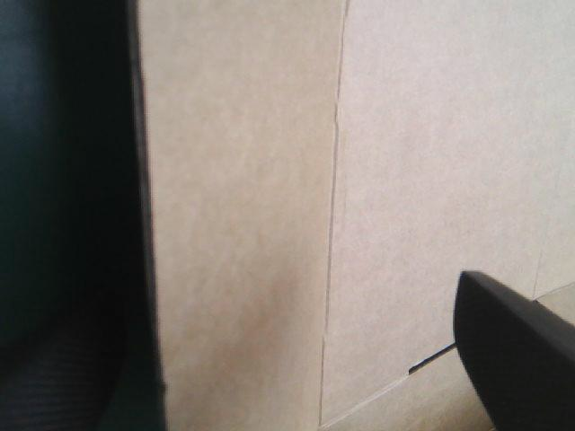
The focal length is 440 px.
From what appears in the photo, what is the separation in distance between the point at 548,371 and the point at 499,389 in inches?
0.83

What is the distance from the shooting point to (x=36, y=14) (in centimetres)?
10.0

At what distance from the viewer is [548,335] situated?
0.084 meters

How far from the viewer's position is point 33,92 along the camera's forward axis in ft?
0.339

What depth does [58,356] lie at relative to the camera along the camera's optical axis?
89mm

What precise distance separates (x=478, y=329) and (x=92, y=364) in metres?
0.090

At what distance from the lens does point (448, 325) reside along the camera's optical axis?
24.4 cm

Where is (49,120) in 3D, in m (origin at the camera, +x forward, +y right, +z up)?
(0.107, -0.056, 0.017)

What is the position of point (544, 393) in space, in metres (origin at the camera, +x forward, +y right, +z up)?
(0.083, 0.048, -0.037)

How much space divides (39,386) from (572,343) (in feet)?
0.319

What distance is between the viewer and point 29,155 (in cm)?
10.6

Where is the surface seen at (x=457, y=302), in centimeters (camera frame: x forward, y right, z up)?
(11.8, 4.6, -2.9)

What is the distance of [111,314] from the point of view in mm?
111

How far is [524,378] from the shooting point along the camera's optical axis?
0.294 ft

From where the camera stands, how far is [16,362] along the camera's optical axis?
0.079 m

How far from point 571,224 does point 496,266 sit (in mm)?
82
